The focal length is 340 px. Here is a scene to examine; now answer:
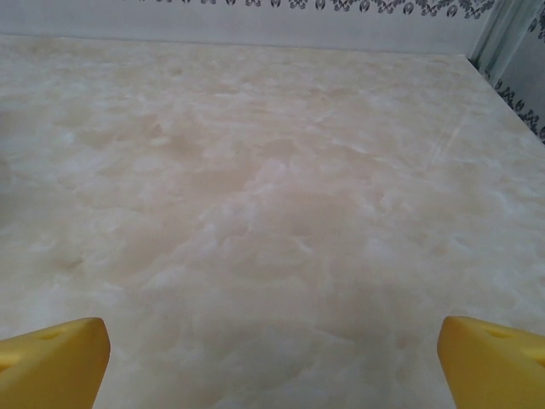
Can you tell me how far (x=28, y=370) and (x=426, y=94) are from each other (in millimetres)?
412

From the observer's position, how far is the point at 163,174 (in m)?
0.265

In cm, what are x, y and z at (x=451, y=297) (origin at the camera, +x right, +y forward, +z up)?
(10.9, 20.2, -5.5)

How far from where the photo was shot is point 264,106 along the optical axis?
339 millimetres

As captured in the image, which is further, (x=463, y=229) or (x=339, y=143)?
(x=339, y=143)

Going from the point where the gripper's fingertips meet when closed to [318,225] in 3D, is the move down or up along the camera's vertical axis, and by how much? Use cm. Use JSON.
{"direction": "up", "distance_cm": 2.3}

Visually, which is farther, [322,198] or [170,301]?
[322,198]

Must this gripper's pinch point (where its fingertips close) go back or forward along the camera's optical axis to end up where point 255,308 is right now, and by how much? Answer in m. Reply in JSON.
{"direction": "forward", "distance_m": 0.099}

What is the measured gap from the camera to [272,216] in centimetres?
24.0

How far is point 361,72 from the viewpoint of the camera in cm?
40.3

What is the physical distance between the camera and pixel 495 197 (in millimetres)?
265

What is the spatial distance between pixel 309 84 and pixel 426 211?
203mm

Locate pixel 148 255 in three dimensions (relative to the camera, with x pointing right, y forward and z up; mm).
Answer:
(-79, 214, -30)

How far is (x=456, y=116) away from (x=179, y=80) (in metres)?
0.299

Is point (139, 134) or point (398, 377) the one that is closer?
point (398, 377)

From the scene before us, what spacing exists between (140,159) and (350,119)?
0.199 m

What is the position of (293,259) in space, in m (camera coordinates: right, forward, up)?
(0.013, 0.216, -0.033)

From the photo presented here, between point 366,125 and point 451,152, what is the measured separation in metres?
0.081

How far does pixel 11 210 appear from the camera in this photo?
0.766ft

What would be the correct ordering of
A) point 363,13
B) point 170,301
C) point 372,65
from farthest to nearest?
point 363,13 > point 372,65 > point 170,301

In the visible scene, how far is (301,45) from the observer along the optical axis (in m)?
0.478

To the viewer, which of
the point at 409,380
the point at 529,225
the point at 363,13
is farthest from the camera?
the point at 363,13

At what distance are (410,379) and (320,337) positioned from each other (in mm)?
49

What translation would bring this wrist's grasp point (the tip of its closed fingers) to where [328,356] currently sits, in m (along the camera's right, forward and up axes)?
(0.029, 0.082, -0.043)

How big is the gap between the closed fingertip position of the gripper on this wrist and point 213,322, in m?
0.102

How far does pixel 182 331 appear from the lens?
18.1cm

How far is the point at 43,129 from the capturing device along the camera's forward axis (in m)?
0.298
